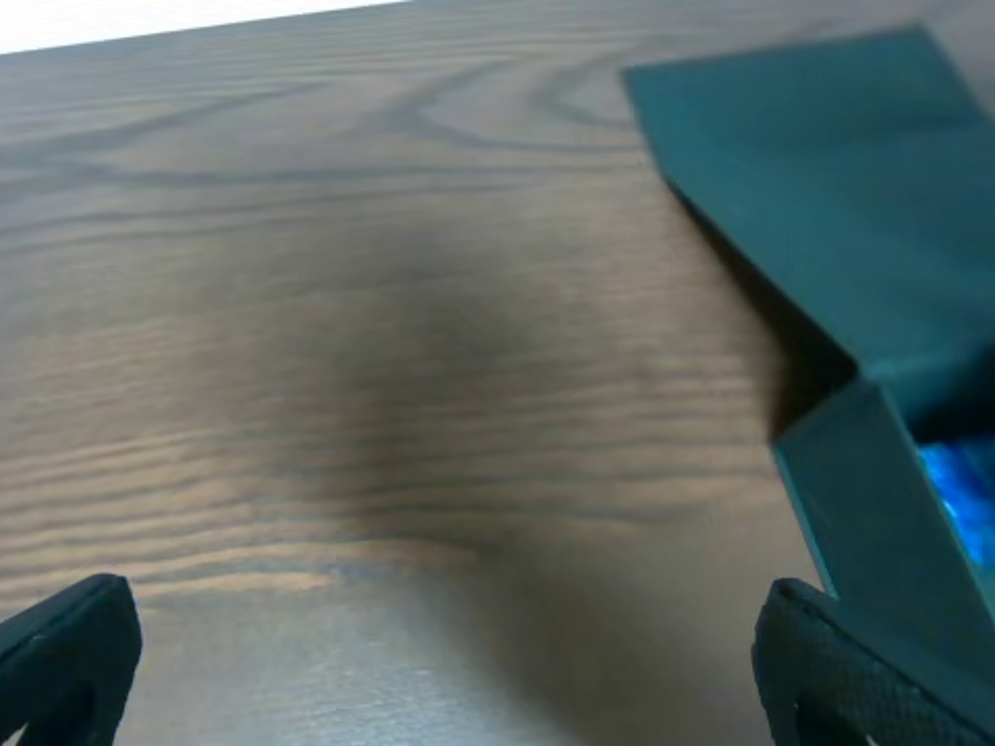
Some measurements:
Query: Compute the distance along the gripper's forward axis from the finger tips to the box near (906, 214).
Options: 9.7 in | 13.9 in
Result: 9.7 in
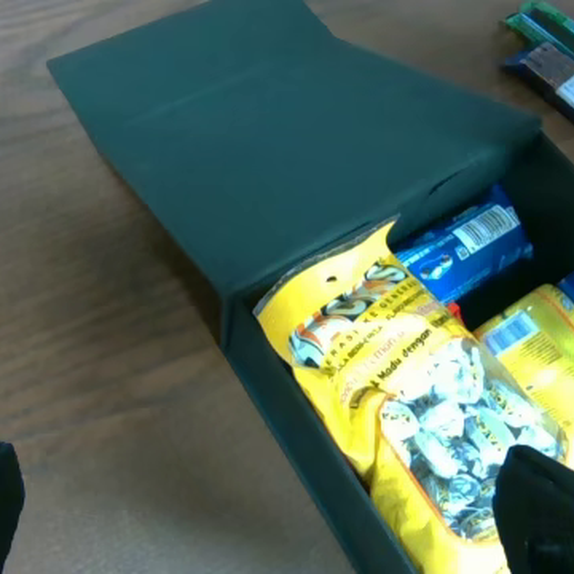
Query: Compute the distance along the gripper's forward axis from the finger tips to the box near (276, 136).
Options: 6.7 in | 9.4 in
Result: 9.4 in
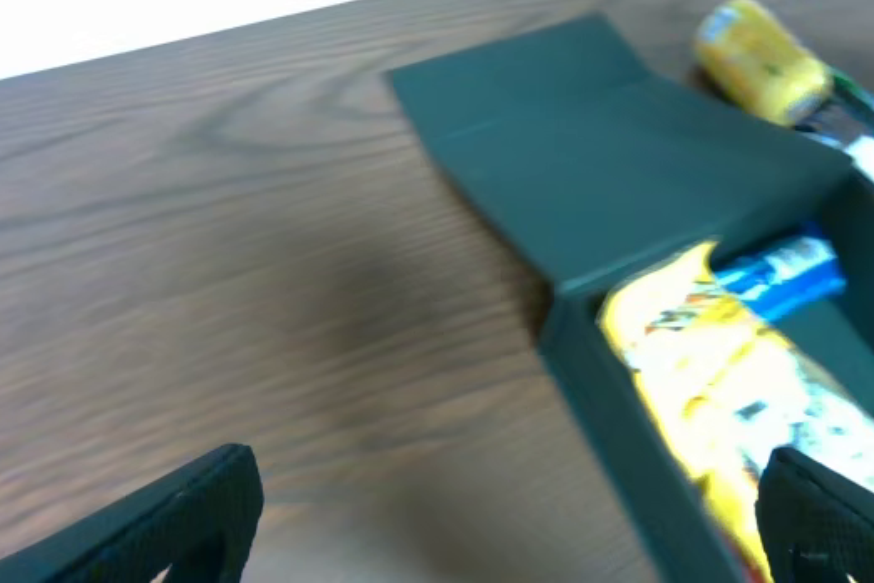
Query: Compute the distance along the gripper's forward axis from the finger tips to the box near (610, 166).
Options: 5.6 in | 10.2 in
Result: 10.2 in
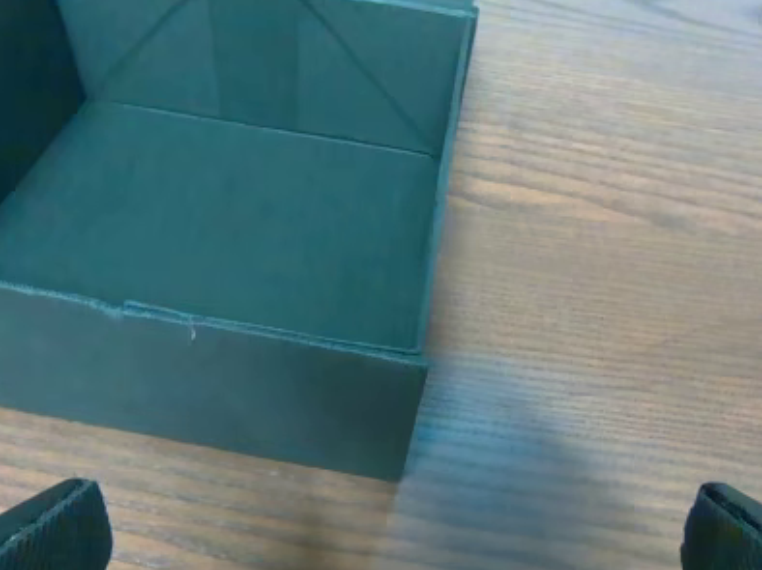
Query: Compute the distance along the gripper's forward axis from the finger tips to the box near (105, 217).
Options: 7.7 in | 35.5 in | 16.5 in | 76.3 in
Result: 7.7 in
